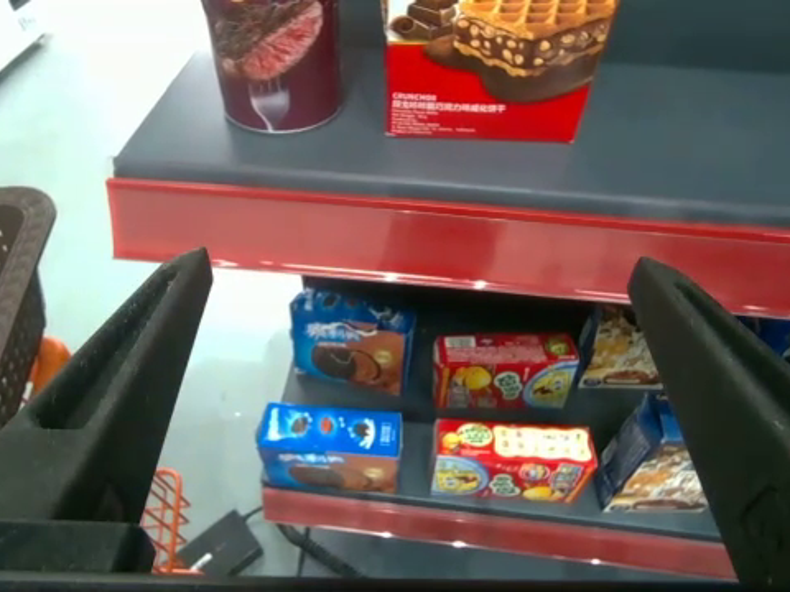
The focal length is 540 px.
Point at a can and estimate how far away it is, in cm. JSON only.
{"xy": [275, 35], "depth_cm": 23.9}
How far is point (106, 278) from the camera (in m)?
1.47
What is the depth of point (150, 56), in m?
2.29
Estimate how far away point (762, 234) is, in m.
0.24
